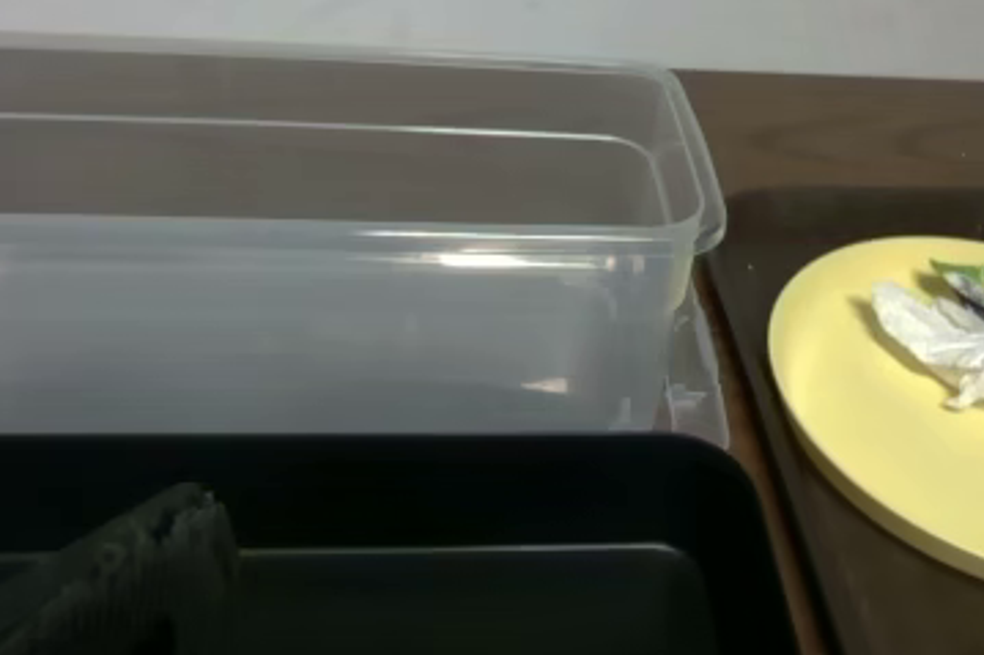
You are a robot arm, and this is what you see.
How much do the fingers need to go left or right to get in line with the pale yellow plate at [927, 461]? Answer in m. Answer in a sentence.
I'd say 0.114 metres to the right.
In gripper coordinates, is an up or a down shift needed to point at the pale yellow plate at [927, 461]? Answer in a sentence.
Move the gripper down.
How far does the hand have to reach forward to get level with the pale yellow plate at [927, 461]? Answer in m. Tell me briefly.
Something like 0.178 metres.
